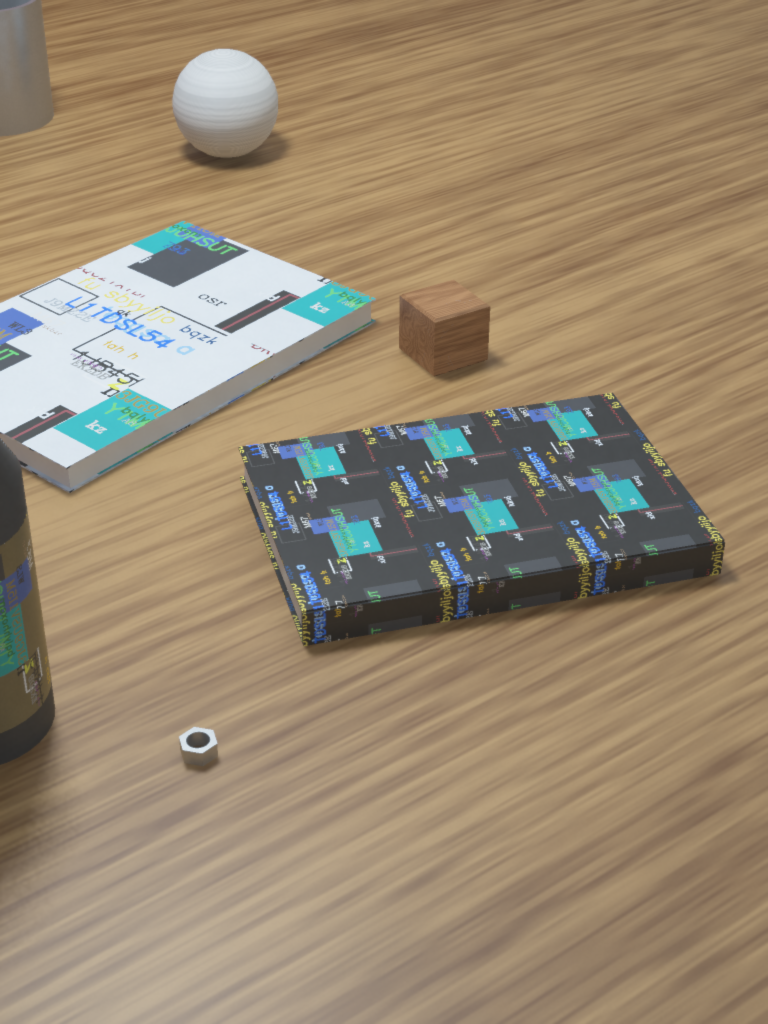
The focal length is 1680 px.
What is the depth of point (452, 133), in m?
1.109
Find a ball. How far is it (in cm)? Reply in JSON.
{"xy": [225, 103], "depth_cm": 102.8}
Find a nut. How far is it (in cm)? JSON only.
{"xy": [195, 740], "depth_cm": 62.5}
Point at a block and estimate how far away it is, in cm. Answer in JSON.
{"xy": [444, 327], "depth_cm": 83.5}
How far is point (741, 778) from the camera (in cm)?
61.4
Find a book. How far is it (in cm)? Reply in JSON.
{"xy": [154, 346], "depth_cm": 84.5}
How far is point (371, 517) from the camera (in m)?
0.718
